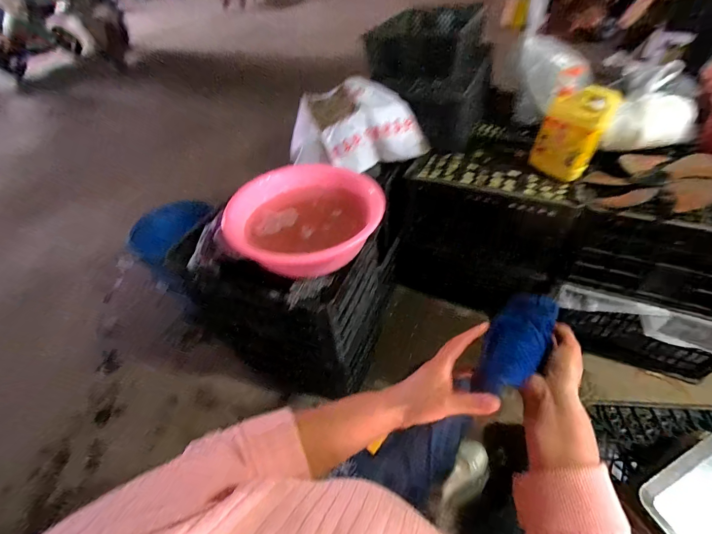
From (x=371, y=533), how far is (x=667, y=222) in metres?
0.951

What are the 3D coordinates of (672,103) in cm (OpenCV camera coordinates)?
(85.0, -44.1, 86.6)

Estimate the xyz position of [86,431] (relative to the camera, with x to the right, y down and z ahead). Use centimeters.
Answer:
(-85.1, 51.8, 101.6)

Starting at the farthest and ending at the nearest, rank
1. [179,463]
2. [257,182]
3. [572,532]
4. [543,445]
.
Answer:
1. [257,182]
2. [543,445]
3. [572,532]
4. [179,463]

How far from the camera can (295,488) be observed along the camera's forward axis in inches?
10.53

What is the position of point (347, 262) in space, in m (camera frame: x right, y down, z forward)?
(-0.019, -0.010, 0.700)

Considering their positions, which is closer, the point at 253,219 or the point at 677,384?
the point at 253,219

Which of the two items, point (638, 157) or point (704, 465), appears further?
point (638, 157)

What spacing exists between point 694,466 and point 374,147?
0.971m

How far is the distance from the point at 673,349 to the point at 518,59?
40.42 inches

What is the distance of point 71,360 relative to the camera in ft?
2.902

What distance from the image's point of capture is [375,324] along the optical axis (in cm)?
104.8

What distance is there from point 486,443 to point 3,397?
4.212ft

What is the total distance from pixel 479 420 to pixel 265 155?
1291 millimetres

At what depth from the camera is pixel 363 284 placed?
84.6 cm

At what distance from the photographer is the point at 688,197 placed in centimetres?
75.3

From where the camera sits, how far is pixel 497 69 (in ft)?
3.741

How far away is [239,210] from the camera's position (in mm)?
731

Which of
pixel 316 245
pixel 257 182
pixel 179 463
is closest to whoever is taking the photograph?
pixel 179 463

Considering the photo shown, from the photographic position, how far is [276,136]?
1.394 metres

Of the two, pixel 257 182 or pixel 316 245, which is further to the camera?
pixel 257 182

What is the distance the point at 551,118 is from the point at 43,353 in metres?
1.444

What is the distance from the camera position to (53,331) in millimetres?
786
